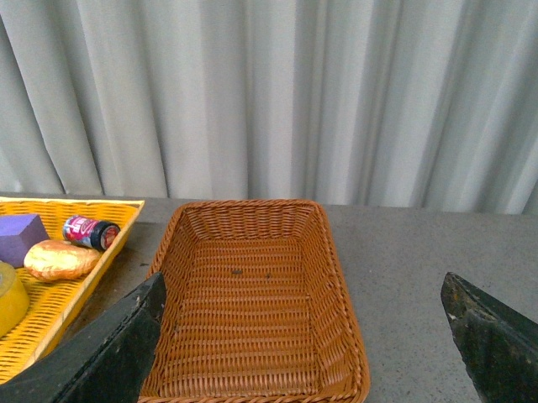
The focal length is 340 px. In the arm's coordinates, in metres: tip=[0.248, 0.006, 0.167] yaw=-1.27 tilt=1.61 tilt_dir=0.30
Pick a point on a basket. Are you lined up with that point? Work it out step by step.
Basket: at (261, 327)
Spot straight below the gripper: below the image
Offset right in the image ≈ -0.026 m
Offset up in the image ≈ 0.214 m
Image right, in the arm's axes = (cos(yaw), sin(yaw)) = (cos(-1.27), sin(-1.27)) = (0.296, -0.955)
Image up, in the arm's axes = (-sin(yaw), cos(yaw)) = (0.955, 0.296)
Move = offset right × image right + offset up × image up = -0.026 × (0.296, -0.955) + 0.214 × (0.955, 0.296) = (0.197, 0.088) m
New position = tip + move = (0.248, 0.006) + (0.197, 0.088) = (0.445, 0.094) m
Distance to move = √(0.197² + 0.088²) = 0.216 m
Lined up (within 0.02 m)? 0.216 ≥ 0.02, so no
